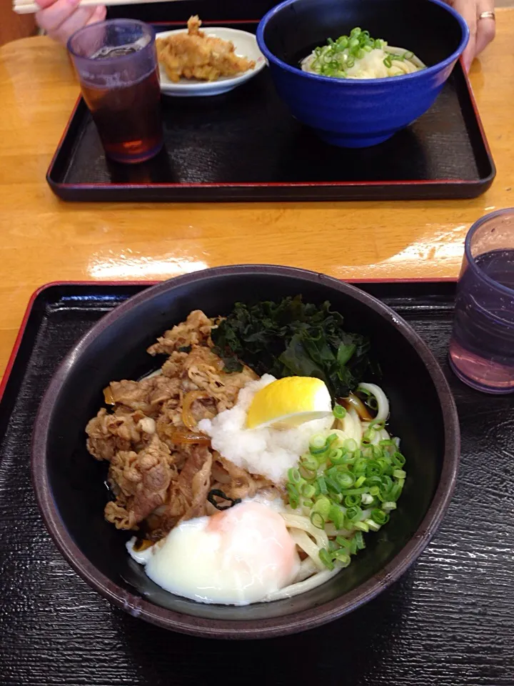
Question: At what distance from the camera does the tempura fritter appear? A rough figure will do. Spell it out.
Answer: seventy-two centimetres

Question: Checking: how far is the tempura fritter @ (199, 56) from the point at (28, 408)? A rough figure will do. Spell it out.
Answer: thirty-seven centimetres

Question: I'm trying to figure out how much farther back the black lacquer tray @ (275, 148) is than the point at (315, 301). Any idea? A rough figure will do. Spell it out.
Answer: seventeen centimetres

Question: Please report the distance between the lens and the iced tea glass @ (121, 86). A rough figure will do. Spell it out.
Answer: sixty-four centimetres

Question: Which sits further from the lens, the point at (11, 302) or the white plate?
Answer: the white plate

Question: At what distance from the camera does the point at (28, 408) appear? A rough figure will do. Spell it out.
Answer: fifty-three centimetres

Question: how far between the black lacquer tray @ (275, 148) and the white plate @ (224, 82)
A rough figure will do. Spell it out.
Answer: nine centimetres

